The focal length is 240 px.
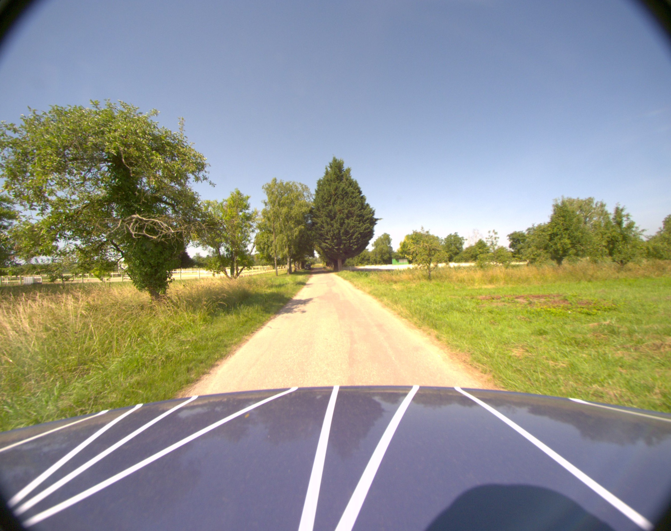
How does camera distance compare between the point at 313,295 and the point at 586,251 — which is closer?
the point at 313,295

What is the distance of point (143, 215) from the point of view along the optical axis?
653cm

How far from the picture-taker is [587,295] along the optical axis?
948 centimetres

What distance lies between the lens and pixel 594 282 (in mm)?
14178

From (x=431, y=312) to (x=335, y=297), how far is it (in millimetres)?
5494

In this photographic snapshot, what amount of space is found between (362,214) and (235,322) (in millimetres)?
31711

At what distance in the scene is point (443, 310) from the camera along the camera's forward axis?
7232 millimetres

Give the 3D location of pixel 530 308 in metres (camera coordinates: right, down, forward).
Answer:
(6.29, 1.32, 7.64)

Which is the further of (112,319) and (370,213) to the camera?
(370,213)

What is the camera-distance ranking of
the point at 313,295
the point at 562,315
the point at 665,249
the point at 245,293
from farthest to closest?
the point at 665,249, the point at 313,295, the point at 245,293, the point at 562,315

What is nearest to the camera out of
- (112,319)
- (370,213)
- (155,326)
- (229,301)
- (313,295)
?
(155,326)

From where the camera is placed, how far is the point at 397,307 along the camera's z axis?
7.88m

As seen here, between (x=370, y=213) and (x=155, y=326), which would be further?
(x=370, y=213)

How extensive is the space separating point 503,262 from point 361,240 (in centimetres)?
2139

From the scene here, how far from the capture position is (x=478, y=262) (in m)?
16.8

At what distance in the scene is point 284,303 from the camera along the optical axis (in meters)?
10.1

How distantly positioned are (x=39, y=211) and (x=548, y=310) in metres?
13.9

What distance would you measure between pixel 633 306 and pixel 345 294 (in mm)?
10416

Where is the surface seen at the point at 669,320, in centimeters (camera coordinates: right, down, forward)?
(858, 133, 608)

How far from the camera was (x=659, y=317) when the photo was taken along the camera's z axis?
642cm

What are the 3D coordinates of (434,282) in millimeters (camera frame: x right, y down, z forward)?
(6216, 885, 14948)

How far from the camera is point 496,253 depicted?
16.7 m

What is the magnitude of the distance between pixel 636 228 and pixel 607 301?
15.1 meters
